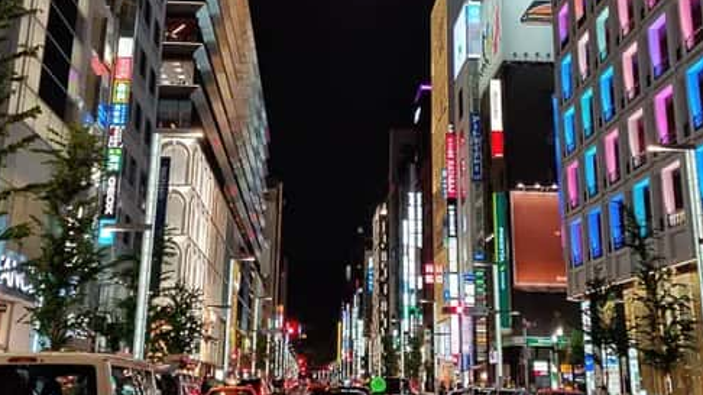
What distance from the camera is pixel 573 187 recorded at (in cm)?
4362

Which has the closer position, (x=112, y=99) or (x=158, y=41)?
(x=112, y=99)

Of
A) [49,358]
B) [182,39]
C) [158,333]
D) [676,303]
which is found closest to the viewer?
[49,358]

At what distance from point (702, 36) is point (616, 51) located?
778cm

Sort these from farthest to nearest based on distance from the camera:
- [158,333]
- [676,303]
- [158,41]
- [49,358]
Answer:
[158,41] > [158,333] > [676,303] > [49,358]

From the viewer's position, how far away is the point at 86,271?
58.4 feet

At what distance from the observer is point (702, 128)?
29.3 meters

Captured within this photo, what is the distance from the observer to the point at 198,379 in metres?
37.5

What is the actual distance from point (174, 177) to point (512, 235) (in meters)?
29.5

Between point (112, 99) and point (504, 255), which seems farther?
point (504, 255)

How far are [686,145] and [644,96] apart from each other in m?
12.4

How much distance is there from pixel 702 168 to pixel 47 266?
2568cm

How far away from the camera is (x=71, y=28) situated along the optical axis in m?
32.1

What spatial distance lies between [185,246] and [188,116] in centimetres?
1142

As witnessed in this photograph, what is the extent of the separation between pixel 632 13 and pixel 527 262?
2878cm

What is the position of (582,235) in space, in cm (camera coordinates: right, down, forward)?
(1380, 226, 4104)

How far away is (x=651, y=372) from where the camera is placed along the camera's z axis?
1367 inches

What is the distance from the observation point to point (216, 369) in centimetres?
6880

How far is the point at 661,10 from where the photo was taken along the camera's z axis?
3307 centimetres

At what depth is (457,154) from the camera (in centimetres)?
7998

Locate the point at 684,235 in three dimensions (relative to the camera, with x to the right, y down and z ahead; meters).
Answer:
(14.68, 1.66, 30.09)

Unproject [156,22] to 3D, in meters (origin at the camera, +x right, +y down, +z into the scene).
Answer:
(-13.99, -12.56, 51.10)

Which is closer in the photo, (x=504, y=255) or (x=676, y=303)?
(x=676, y=303)
